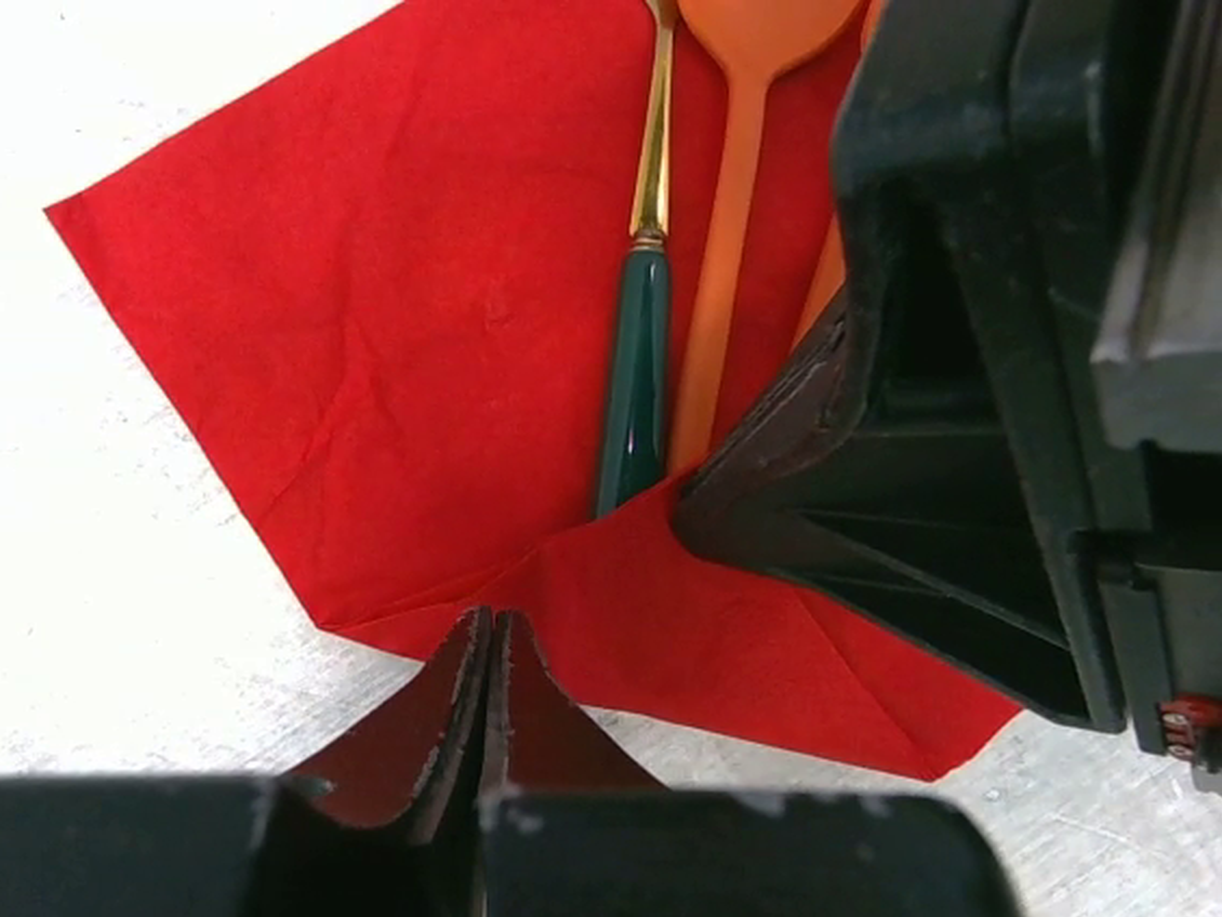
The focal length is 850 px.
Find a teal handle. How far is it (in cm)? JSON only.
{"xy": [632, 433], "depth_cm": 17.5}
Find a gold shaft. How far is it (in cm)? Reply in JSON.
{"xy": [652, 184], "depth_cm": 17.6}
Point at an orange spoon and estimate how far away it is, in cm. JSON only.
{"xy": [758, 42], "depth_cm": 17.1}
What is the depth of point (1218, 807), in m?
0.196
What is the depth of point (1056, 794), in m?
0.193
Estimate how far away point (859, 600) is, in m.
0.147
